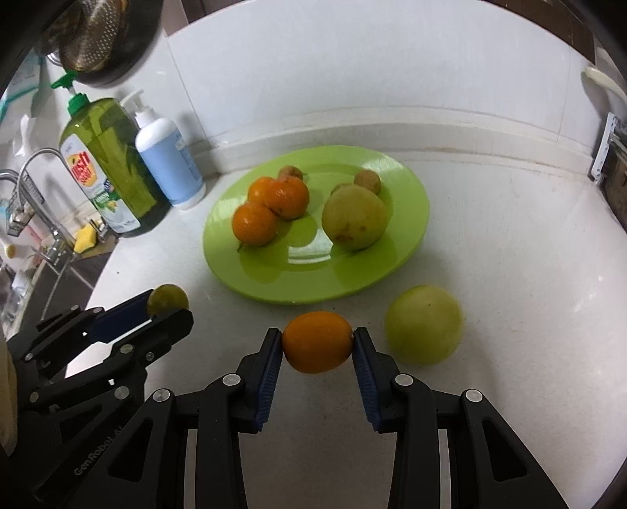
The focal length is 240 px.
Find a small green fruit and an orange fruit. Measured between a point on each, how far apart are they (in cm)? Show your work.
Small green fruit: pixel (167, 300), depth ≈ 12.3 cm
Orange fruit: pixel (318, 342), depth ≈ 10.6 cm
Gap across the image ≈ 9.0 cm
Depth gap = 12.3 − 10.6 = 1.7 cm
Distance = √(gap across the image² + depth gap²) = √(9.0² + 1.7²) = 9.2 cm
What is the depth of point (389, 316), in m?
0.138
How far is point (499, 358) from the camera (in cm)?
12.6
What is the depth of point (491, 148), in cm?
25.7
